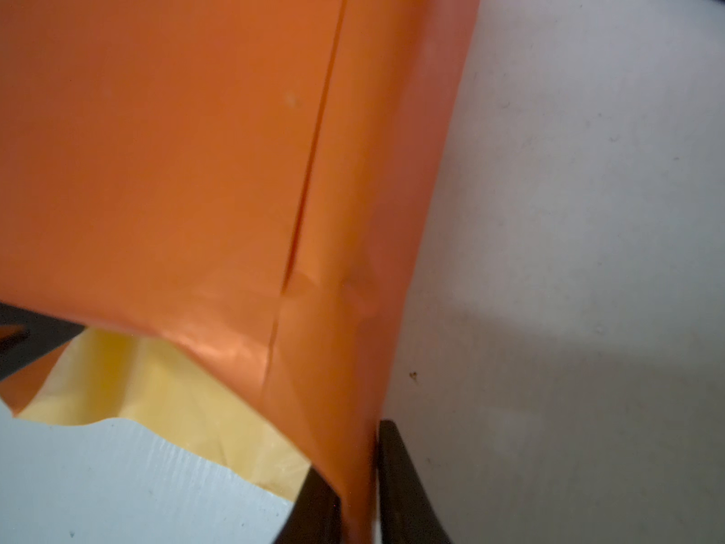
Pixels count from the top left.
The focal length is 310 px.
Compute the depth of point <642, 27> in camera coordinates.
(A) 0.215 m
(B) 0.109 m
B
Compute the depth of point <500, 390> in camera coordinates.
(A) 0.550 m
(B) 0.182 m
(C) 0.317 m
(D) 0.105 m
D
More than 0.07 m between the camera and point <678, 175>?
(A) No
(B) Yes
B
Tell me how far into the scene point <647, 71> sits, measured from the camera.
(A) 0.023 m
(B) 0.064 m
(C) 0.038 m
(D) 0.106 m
D
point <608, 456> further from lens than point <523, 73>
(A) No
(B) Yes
A
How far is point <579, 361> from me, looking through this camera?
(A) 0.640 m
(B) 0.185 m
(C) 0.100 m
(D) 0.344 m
C
